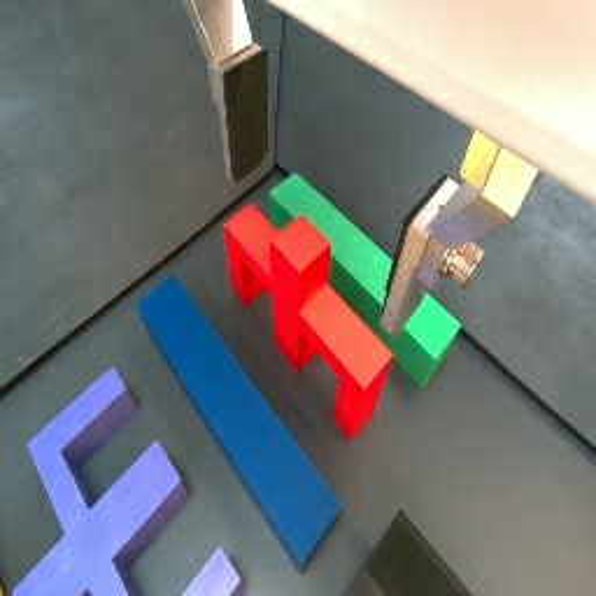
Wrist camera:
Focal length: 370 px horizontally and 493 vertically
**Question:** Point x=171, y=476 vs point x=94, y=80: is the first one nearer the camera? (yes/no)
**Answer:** yes

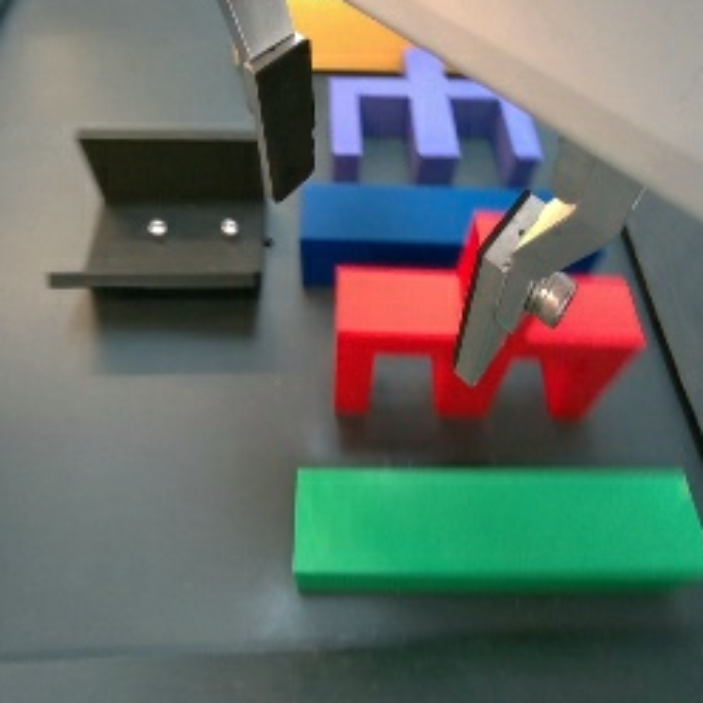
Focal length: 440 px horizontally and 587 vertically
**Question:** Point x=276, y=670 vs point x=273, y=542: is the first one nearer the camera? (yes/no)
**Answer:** yes

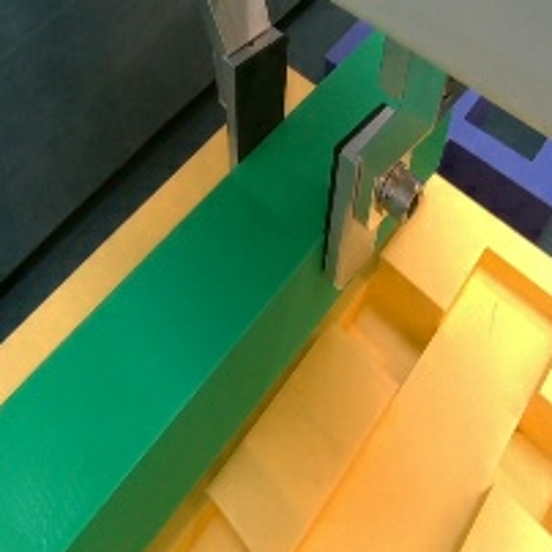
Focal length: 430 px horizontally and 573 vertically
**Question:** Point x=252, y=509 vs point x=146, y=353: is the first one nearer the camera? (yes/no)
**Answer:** no

